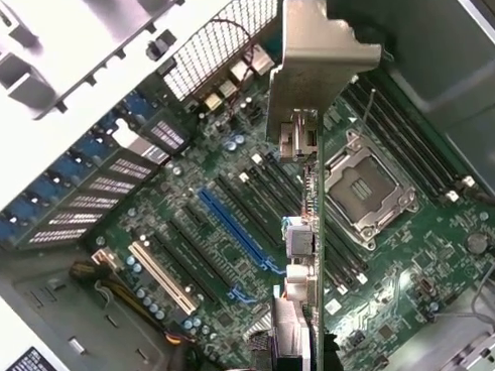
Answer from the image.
To tow the CPU socket further from the centre of the photo, which side of it should the rope be tied to, left or right?
(A) left
(B) right

B

If the CPU socket swapped spots with whatever lies at the centre of the frame, would the CPU socket head right or left?
(A) left
(B) right

A

